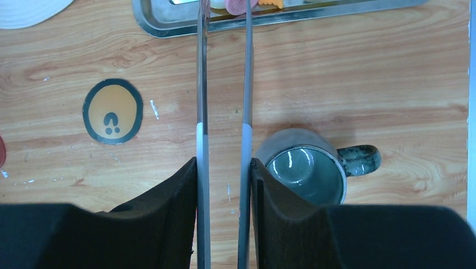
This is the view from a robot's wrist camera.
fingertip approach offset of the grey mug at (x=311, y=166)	8 centimetres
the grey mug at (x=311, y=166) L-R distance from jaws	Right by 10 centimetres
